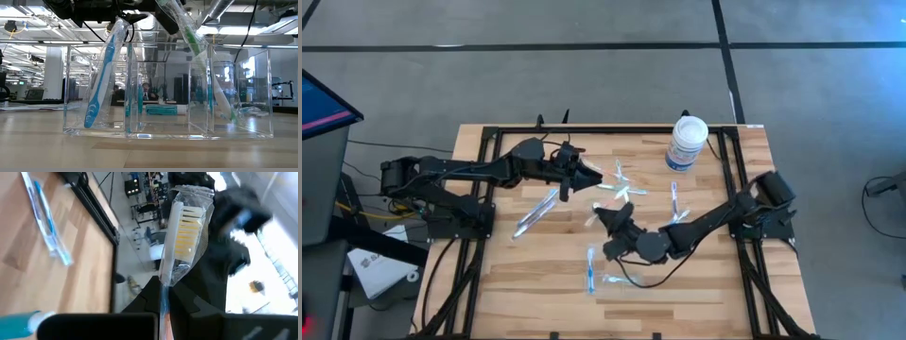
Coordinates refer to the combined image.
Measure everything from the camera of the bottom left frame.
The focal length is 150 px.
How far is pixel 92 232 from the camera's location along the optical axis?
0.514 meters

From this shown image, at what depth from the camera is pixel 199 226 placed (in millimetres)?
95

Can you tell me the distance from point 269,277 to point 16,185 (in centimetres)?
393.6

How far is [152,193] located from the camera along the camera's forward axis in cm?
494.8

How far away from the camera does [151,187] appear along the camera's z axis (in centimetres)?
489.8

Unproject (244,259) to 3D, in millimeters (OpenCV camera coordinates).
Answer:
(137, 4, 216)

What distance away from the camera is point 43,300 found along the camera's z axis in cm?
28.2

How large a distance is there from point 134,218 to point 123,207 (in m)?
0.915

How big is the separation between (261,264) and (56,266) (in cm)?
379.7

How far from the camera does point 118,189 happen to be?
13.611ft

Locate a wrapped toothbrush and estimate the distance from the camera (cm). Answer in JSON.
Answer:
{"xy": [184, 233], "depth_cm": 9.5}

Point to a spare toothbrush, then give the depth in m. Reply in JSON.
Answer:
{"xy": [44, 214], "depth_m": 0.317}

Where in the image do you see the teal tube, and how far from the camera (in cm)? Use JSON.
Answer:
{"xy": [20, 320], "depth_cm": 18.3}

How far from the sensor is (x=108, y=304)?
530mm

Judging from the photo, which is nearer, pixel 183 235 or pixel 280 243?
pixel 183 235

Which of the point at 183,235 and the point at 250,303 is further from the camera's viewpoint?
the point at 250,303

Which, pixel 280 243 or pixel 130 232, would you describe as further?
pixel 130 232

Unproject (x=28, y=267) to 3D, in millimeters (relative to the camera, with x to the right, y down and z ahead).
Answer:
(-213, 19, 264)

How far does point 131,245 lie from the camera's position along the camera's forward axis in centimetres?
443.4

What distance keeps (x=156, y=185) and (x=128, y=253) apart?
2.510m
